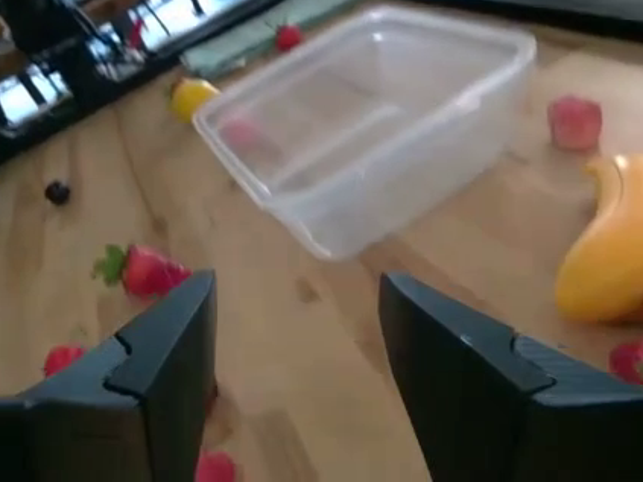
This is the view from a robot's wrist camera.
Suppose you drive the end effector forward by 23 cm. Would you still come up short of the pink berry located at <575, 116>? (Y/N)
N
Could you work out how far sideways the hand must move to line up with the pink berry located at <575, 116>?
That's 16.2 cm to the right.
